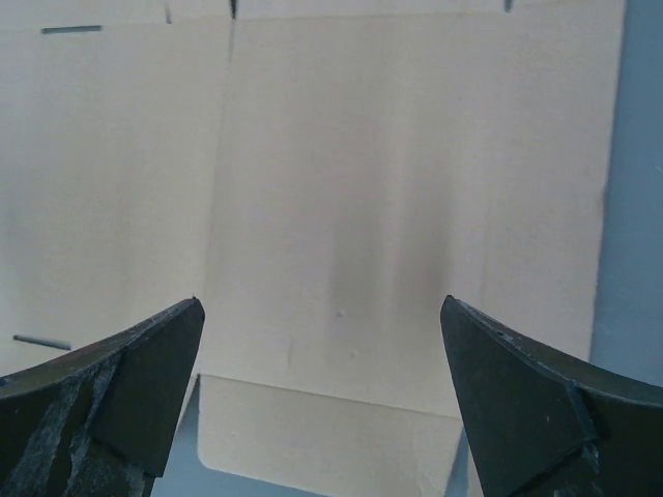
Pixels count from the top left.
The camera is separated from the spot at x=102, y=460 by eighty-four millimetres.
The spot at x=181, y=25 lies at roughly three hundred three millimetres from the camera.
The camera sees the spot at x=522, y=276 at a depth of two hundred forty-one millimetres.
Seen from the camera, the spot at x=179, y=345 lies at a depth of one hundred twenty-seven millimetres.
